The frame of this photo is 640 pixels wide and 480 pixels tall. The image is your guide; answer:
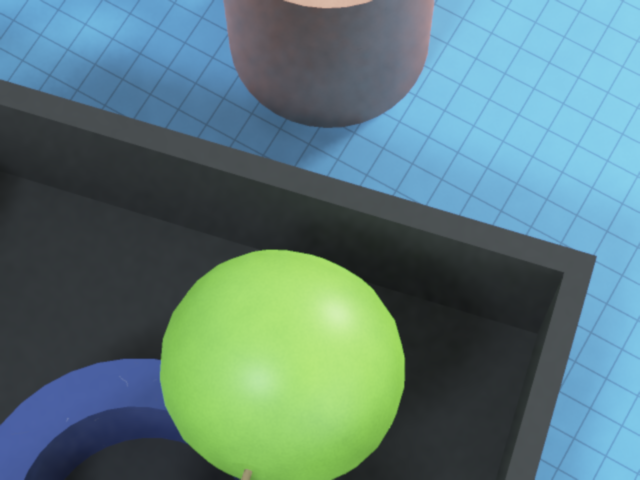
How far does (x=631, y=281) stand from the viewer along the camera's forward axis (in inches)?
23.47

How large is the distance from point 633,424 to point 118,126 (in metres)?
0.211

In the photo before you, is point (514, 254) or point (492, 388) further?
point (492, 388)

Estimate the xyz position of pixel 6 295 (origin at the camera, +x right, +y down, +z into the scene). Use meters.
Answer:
(-0.115, 0.020, 0.593)

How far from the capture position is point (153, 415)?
0.541 metres

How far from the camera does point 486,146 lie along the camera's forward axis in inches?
24.18

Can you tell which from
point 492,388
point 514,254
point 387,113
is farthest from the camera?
point 387,113

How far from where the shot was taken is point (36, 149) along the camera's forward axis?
57.2cm

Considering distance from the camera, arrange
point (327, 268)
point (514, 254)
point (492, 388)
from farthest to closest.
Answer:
1. point (492, 388)
2. point (514, 254)
3. point (327, 268)

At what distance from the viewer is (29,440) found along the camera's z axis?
52.6cm

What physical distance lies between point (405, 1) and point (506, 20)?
0.102 m

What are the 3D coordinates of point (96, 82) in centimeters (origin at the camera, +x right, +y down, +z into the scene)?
(-8.6, -6.1, 62.4)

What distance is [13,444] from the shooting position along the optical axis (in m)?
0.526

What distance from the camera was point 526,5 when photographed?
63.4 centimetres

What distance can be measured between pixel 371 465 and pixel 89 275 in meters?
0.125

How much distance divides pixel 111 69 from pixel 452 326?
0.166 metres

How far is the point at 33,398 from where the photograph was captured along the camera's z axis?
1.742 feet

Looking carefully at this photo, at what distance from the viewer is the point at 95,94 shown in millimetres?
623

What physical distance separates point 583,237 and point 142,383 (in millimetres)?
178

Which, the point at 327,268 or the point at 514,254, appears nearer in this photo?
the point at 327,268

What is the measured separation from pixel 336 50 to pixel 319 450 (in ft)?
0.499

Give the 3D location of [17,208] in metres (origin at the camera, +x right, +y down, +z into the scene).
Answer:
(-0.113, -0.012, 0.604)
